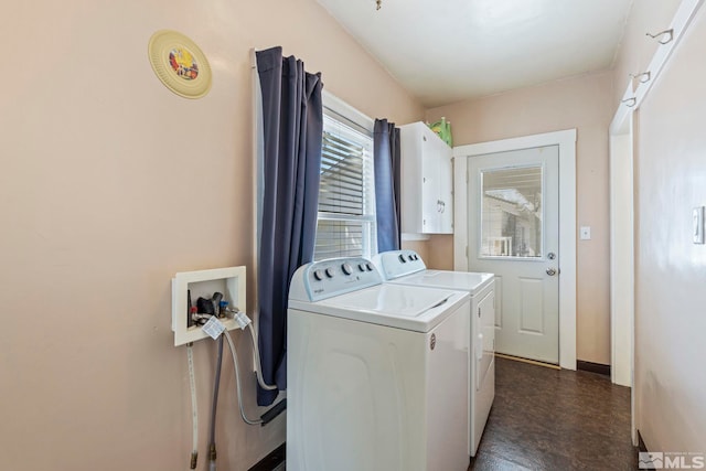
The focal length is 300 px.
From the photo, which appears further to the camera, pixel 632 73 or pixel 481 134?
pixel 481 134

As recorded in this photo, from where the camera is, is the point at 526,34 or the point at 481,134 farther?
the point at 481,134

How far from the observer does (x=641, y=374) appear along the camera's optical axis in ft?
5.53

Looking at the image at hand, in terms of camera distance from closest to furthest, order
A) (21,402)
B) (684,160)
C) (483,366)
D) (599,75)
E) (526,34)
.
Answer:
1. (21,402)
2. (684,160)
3. (483,366)
4. (526,34)
5. (599,75)

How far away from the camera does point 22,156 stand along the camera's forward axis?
83cm

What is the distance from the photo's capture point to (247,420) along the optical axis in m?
1.33

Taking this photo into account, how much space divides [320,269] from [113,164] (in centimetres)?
87

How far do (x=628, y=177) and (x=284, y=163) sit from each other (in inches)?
105

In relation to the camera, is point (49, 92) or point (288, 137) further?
point (288, 137)

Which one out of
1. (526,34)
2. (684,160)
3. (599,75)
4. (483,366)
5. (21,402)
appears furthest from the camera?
(599,75)

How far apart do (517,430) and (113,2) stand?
9.14 ft

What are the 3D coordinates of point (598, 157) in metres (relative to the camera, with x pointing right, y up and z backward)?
(2.09, 0.67, -2.58)

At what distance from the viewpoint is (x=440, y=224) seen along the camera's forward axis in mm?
2859

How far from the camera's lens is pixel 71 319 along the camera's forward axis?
91 cm

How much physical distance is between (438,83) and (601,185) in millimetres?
1660

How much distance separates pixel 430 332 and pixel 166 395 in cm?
100

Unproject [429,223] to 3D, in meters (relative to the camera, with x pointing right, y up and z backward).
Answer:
(0.66, 0.10, -2.60)

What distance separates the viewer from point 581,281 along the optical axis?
2.65 m

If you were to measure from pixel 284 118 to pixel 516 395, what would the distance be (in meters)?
2.47

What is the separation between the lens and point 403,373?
1.07 metres

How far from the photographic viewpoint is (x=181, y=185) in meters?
1.18

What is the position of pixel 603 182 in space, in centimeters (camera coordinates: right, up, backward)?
(211, 45, -255)

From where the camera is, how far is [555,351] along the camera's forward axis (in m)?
2.76
